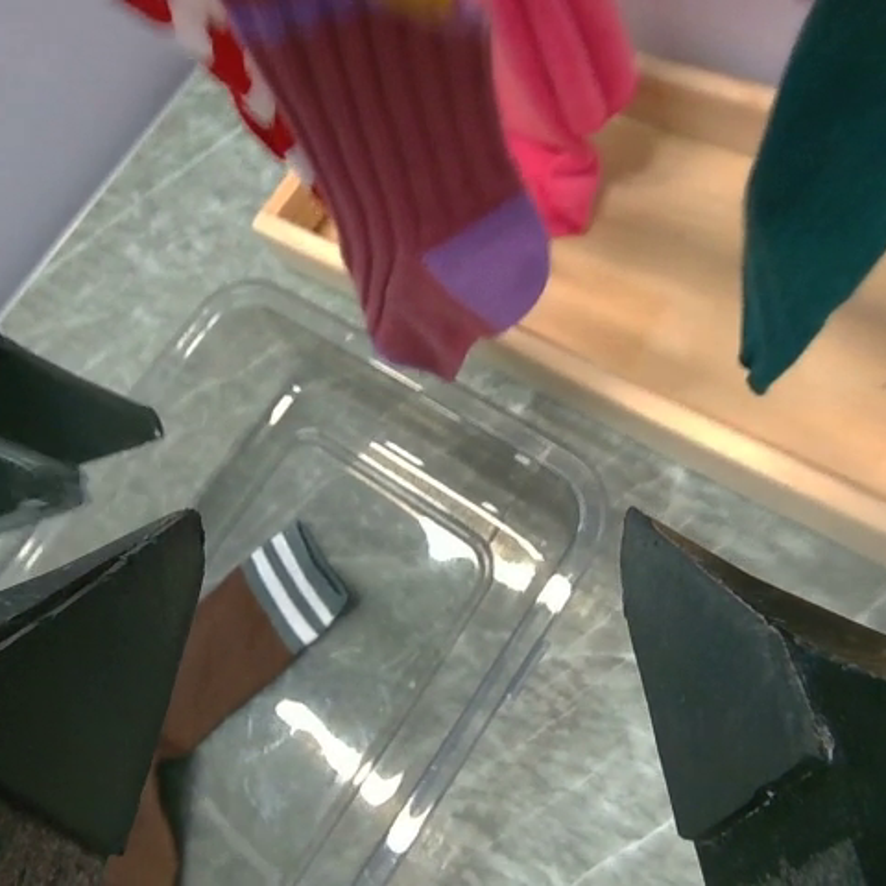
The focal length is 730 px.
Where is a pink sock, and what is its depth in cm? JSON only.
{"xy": [384, 93], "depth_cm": 20.5}
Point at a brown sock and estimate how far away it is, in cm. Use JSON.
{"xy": [274, 608], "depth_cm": 48.5}
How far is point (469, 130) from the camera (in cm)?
22.4
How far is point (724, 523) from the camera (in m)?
0.433
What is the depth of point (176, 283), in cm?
62.0
